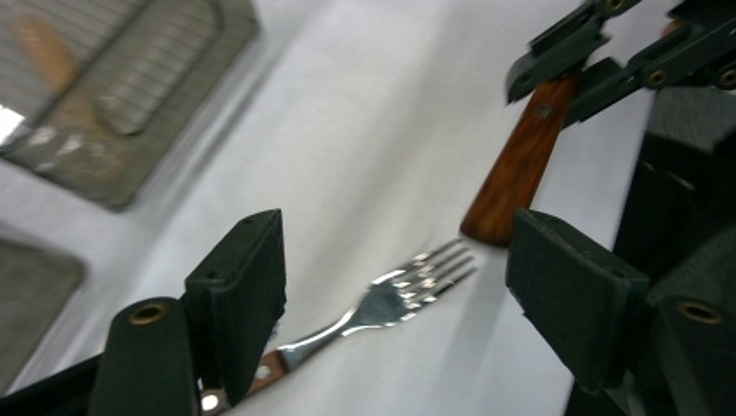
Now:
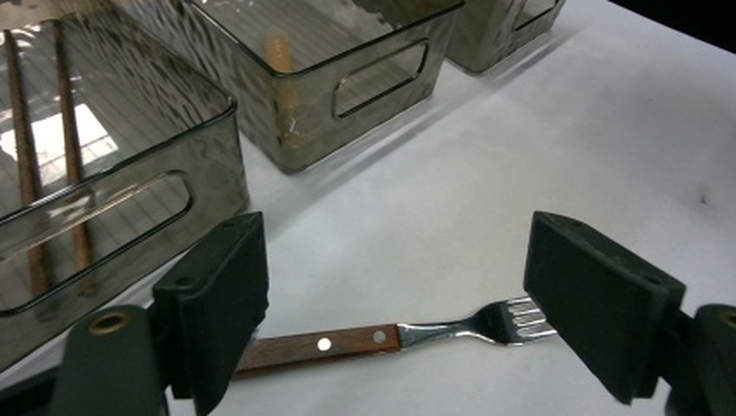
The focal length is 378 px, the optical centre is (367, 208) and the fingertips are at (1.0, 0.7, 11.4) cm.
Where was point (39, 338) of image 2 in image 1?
out of view
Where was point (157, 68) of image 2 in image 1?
out of view
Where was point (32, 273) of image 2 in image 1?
out of view
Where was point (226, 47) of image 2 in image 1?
out of view
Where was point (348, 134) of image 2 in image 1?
[166, 138]
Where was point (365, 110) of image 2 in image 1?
[174, 100]
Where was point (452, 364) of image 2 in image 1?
[346, 362]
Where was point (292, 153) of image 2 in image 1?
[110, 186]
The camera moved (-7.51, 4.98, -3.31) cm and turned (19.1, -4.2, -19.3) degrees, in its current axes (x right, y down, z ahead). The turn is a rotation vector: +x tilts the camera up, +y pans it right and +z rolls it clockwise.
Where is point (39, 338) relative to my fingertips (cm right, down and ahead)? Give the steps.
In image 1: out of view, so can't triangulate
Estimated depth: about 16.4 cm
Right of the camera: about -14.4 cm
Down from the camera: about 5.7 cm
From the fingertips = (right, down, depth) - fingertips = (-14.4, 5.7, 16.4) - (1.0, 0.7, 11.4) = (-15.4, 5.0, 5.0) cm
Between the fingers? no
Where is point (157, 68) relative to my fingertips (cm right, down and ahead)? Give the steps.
In image 1: out of view, so can't triangulate
Estimated depth: about 20.8 cm
Right of the camera: about -11.7 cm
Down from the camera: about -7.8 cm
From the fingertips = (right, down, depth) - fingertips = (-11.7, -7.8, 20.8) - (1.0, 0.7, 11.4) = (-12.7, -8.5, 9.4) cm
Between the fingers? no
